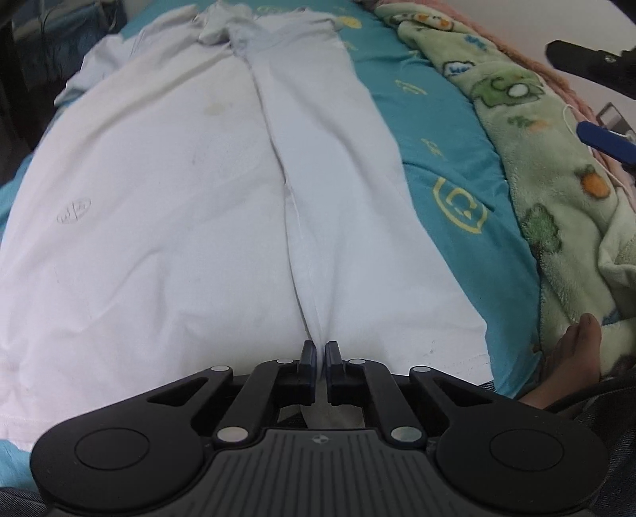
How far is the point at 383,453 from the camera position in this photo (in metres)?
0.054

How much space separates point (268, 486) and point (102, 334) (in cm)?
15.3

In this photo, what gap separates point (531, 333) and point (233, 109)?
38.5 centimetres

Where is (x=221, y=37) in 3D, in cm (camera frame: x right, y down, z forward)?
(-13.8, -33.2, 29.0)

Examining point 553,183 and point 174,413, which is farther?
point 553,183

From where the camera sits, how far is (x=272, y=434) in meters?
0.061

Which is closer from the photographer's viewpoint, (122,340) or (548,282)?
(122,340)

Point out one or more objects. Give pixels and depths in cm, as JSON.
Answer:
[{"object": "green cartoon-print blanket", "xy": [557, 171], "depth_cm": 30.0}, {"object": "small embossed logo", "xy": [74, 211], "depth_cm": 16.0}, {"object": "white polo shirt", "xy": [167, 223], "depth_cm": 17.3}, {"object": "teal printed sheet", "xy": [445, 167], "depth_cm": 29.6}]

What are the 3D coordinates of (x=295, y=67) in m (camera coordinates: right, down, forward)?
(-0.032, -0.257, 0.295)

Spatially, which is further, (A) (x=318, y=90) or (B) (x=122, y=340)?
(A) (x=318, y=90)

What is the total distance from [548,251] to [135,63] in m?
0.555

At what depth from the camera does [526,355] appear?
243mm

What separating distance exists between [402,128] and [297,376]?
0.329 m

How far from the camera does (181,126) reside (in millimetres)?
204

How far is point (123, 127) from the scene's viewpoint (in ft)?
0.623

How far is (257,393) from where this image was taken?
0.264 feet

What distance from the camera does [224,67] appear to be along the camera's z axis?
263mm

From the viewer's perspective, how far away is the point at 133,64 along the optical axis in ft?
0.707
